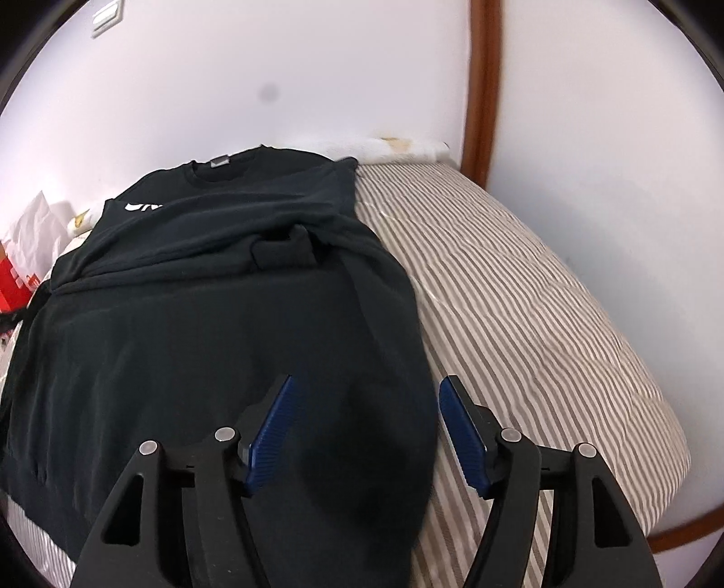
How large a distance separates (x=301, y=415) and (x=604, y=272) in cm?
46.6

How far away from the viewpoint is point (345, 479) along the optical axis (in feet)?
0.394

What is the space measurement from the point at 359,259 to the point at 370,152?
34.9cm

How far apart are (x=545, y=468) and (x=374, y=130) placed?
59.3 cm

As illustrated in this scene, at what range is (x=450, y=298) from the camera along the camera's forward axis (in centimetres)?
23.0

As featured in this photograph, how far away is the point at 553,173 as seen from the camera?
39.1cm

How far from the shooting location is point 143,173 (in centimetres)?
41.2

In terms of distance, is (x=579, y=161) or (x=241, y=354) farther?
(x=579, y=161)

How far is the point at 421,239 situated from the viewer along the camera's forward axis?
11.55 inches

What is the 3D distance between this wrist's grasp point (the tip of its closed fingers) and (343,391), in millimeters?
32

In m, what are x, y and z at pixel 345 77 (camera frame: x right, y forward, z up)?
(-0.044, 0.406, 0.434)

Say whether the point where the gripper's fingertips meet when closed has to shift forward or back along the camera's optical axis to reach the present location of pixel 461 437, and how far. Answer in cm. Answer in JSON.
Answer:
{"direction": "back", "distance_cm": 4.5}

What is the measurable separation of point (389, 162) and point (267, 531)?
1.823ft

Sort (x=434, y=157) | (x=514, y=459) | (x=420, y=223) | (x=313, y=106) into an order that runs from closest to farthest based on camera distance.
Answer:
(x=514, y=459)
(x=420, y=223)
(x=313, y=106)
(x=434, y=157)

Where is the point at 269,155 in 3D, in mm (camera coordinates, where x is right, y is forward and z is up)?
(-178, 435, 272)

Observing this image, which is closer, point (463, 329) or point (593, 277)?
point (463, 329)

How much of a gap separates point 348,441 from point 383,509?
4.1 cm

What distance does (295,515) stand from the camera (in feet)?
0.342

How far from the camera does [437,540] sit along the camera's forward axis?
102mm

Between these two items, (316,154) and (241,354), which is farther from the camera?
(316,154)

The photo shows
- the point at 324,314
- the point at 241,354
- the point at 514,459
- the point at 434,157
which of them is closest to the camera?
the point at 514,459

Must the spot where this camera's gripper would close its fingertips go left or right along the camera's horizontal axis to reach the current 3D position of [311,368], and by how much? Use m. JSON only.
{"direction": "left", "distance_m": 0.035}

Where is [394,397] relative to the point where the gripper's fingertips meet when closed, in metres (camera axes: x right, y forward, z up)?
(0.013, 0.020, -0.013)

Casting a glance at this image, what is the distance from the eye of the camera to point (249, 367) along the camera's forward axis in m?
0.167

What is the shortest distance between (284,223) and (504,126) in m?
0.536

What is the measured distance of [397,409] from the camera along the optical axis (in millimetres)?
144

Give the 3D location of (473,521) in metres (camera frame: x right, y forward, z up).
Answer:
(0.056, 0.110, -0.113)
